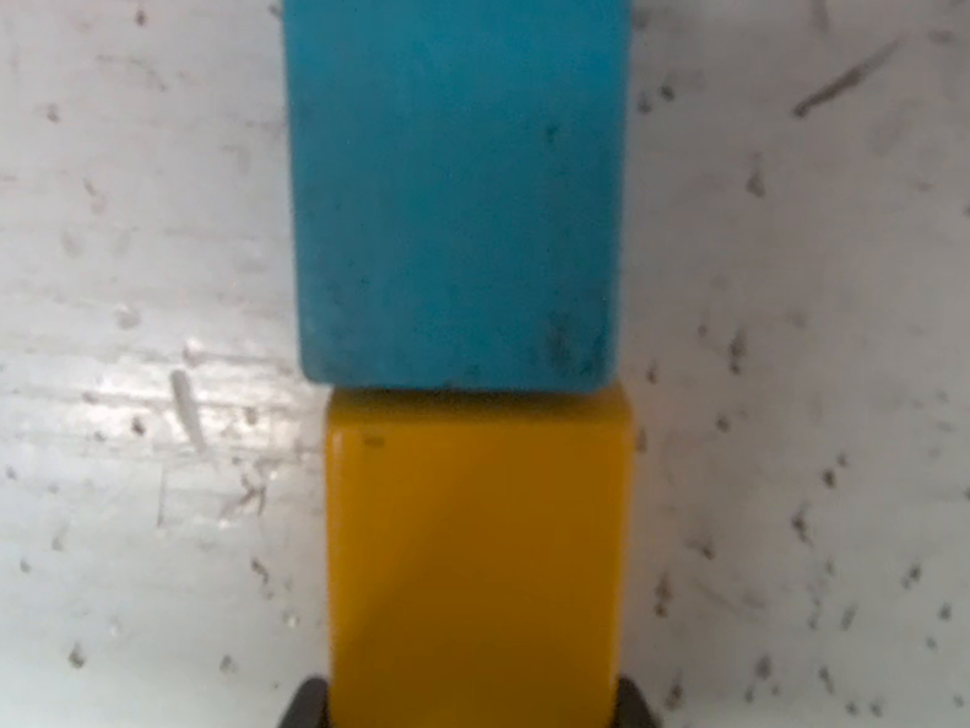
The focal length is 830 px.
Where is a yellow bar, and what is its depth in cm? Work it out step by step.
Pixel: (476, 490)
Opposite edges: (331, 689), (613, 689)
Size in pixels = 613 - 331 = 282 px
True size ≈ 2.9 cm
Depth = focal length × true size / size in pixels = 830 × 2.9 / 282 = 8.5 cm
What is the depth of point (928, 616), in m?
0.096
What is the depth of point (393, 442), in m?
0.079
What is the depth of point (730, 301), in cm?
8.9
